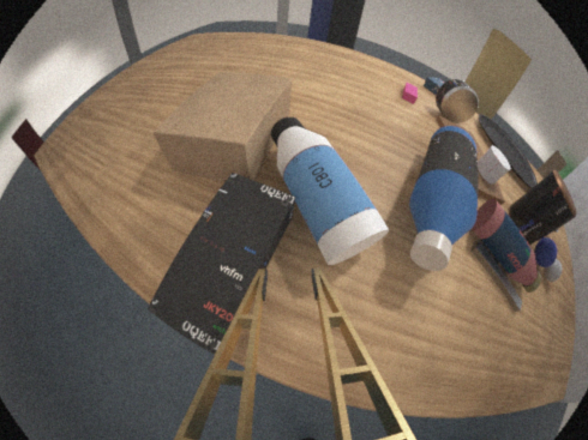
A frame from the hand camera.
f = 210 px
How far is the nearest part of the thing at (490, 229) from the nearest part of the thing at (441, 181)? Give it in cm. 2.9
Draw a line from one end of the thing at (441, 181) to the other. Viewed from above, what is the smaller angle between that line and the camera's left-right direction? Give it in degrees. 54
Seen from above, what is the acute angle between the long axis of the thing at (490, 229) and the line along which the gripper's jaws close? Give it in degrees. 44
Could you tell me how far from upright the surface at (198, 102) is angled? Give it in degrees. 90
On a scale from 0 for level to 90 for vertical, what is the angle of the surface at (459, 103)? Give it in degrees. 90
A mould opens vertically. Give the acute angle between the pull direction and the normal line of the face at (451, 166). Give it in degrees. 28
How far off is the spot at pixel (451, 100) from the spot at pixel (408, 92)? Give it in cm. 8.1
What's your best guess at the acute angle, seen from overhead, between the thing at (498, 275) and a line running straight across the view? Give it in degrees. 45
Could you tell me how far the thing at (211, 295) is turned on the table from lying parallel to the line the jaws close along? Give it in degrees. 65
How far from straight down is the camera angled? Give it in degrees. 28
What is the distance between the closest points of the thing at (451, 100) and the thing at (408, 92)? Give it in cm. 3.6
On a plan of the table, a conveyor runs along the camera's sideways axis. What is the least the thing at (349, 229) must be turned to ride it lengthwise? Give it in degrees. 66
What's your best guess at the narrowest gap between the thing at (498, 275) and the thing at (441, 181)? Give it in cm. 4.1
